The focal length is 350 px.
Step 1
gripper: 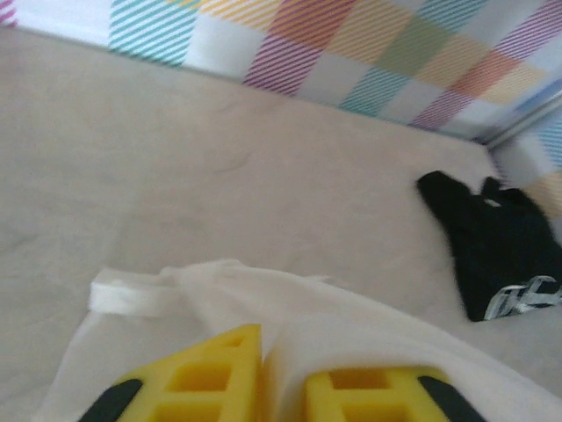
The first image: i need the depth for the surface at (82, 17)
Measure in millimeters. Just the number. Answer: 367
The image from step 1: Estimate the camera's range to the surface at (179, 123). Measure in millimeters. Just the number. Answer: 402
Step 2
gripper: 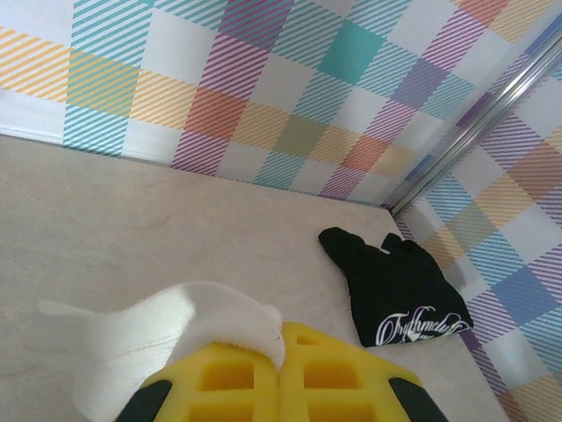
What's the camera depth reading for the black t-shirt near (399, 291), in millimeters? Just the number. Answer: 605
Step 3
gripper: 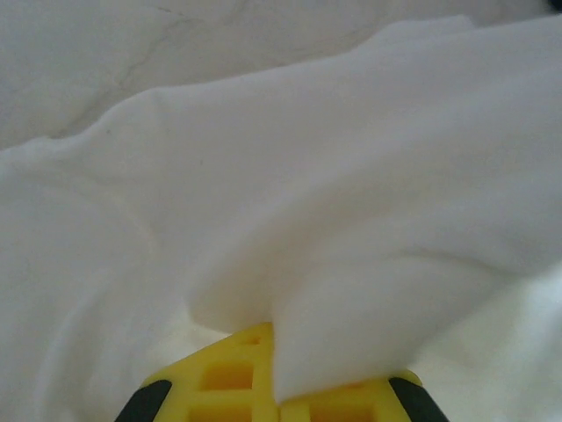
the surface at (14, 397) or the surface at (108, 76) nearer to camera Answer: surface at (14, 397)
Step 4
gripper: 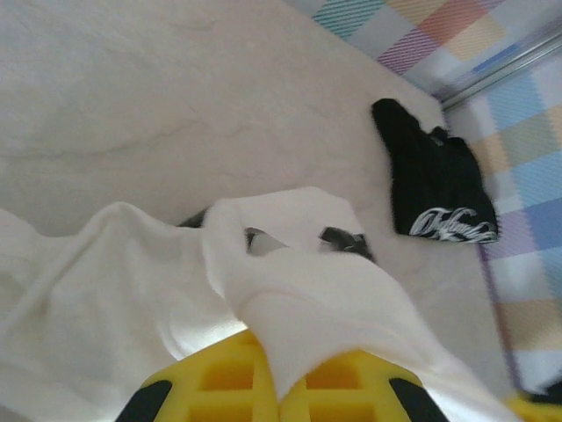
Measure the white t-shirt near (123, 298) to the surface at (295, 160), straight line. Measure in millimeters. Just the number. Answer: 263
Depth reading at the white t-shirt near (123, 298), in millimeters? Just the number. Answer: 232
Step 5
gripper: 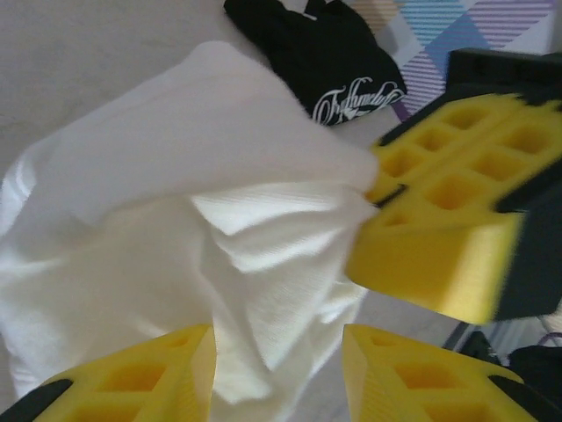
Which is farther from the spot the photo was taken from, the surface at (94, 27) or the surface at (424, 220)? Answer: surface at (94, 27)
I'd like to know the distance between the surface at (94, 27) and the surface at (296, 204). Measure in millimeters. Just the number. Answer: 408
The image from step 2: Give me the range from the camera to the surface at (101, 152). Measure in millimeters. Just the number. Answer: 577
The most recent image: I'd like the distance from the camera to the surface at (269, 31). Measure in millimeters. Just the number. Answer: 482
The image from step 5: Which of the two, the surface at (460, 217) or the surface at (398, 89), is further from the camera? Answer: surface at (398, 89)
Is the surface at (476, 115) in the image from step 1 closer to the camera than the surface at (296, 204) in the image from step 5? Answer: no
